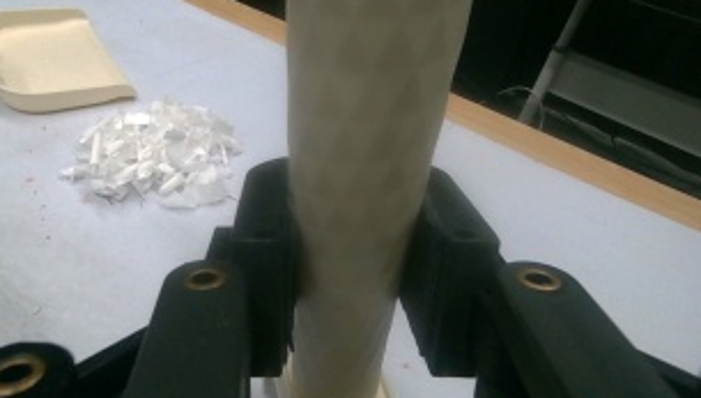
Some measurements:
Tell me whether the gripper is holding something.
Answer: Yes, it is.
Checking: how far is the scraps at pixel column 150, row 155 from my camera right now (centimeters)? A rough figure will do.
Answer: About 35 centimetres.
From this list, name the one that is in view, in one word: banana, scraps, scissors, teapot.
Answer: Scraps
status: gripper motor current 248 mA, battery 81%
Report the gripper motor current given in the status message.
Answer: The gripper motor current is 248 mA.
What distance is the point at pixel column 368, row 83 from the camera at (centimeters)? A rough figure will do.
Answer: About 6 centimetres.
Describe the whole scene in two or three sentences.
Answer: A dark gripper holds a pale, upright cylindrical object with a faint diamond pattern over a light-coloured table. Behind it on the left are a pile of white scraps and a beige tray-like object that looks like a dustpan. The table has a wood-toned edge, with a dark area beyond it.
